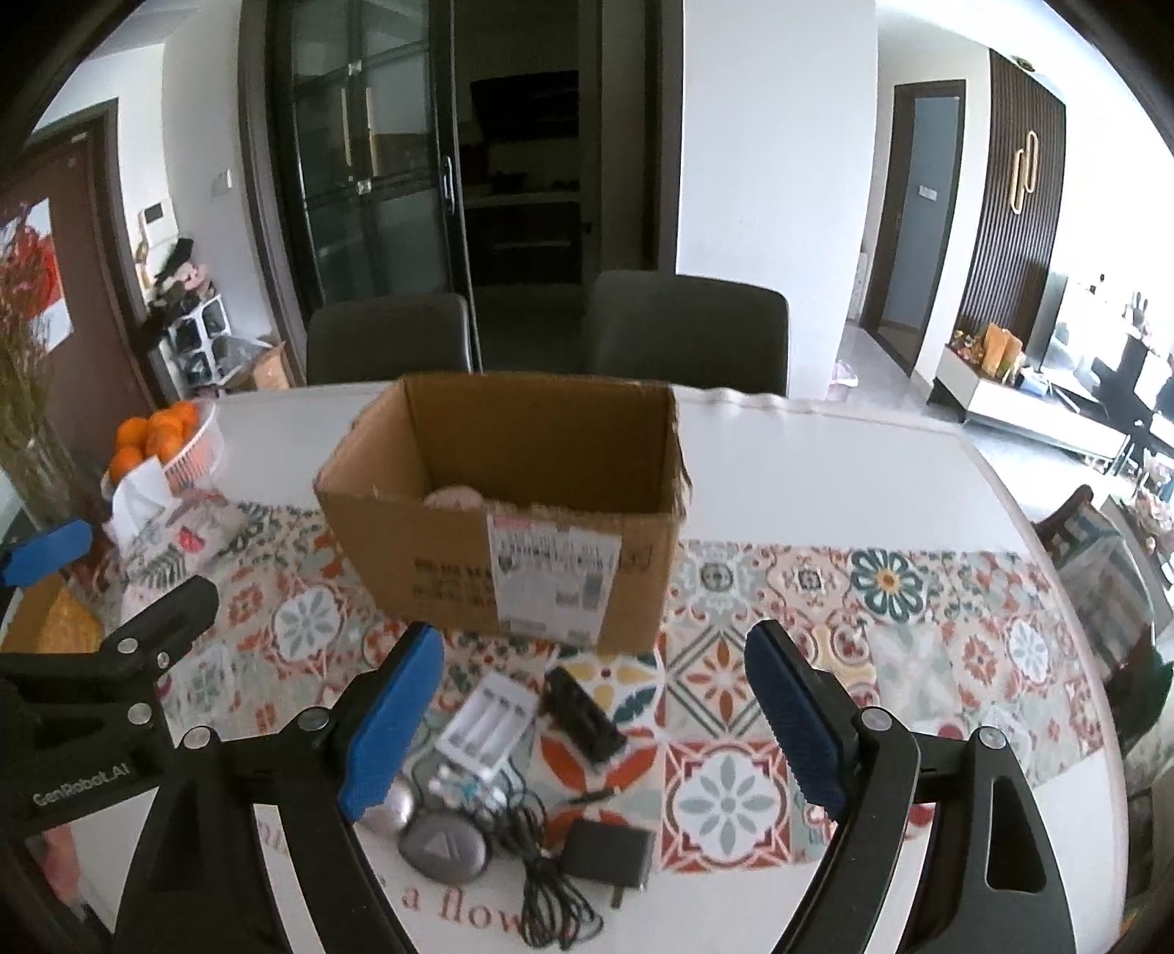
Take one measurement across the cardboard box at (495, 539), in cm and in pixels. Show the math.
True size ≈ 20.1 cm
Edges: (488, 631), (510, 374)
Apparent size = √((510 - 488)² + (631 - 374)²) = 258 px
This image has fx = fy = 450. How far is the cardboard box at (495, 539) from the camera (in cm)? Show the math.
Distance = focal length · true size / apparent size = 450 · 20.1 / 258 = 35.1 cm
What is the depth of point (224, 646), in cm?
32.0
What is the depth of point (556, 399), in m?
0.350
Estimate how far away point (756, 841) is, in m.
0.227
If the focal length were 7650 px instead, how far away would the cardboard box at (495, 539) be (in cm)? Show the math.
Distance = focal length · true size / apparent size = 7650 · 20.1 / 258 = 596.0 cm
